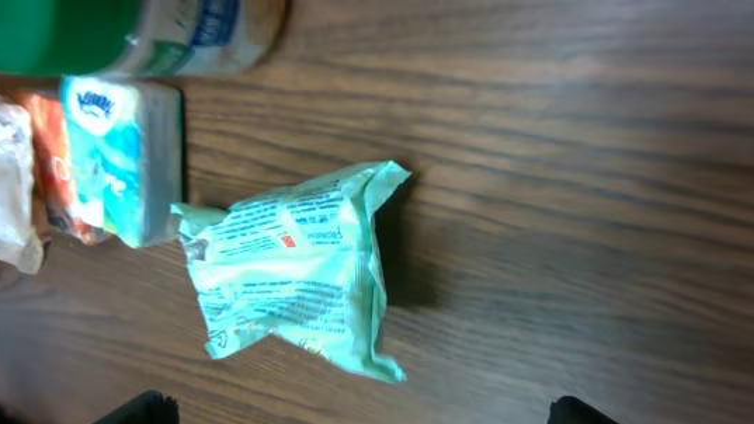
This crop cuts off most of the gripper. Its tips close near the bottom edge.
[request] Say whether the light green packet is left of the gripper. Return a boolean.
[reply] True
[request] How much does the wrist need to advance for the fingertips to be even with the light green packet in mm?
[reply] I'd say 83 mm.
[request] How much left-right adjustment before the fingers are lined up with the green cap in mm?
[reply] About 84 mm left, I think.
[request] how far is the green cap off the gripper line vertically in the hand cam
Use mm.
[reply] Nudge it 73 mm up.
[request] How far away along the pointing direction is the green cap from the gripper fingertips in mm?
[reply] Something like 51 mm.
